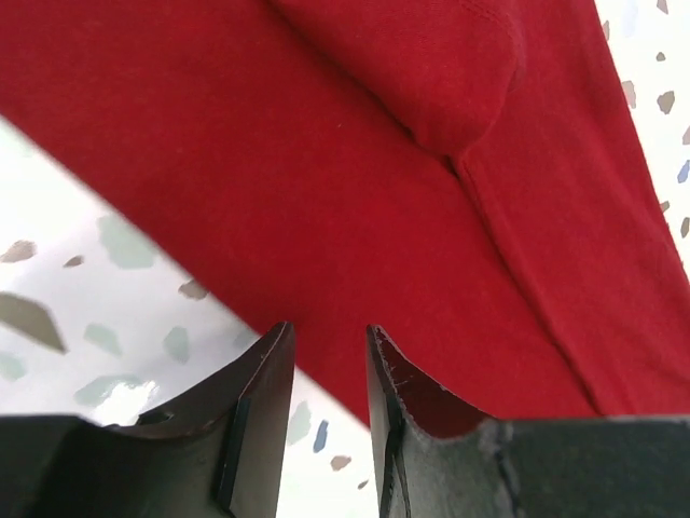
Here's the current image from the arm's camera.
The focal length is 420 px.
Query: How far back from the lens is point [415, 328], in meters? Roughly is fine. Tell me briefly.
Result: Looking through the camera, point [415, 328] is about 0.21 meters away.
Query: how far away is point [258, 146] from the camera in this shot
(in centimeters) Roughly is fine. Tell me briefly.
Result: From the lens, point [258, 146] is about 16 centimeters away.
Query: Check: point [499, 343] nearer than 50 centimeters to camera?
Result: Yes
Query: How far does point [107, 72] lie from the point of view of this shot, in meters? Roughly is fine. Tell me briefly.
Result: Point [107, 72] sits 0.13 meters from the camera.
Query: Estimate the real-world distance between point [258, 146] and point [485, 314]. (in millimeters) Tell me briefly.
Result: Measured point to point, point [258, 146] and point [485, 314] are 146 millimeters apart.
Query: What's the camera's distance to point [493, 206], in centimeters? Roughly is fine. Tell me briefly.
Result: In camera coordinates, point [493, 206] has a depth of 21 centimeters.
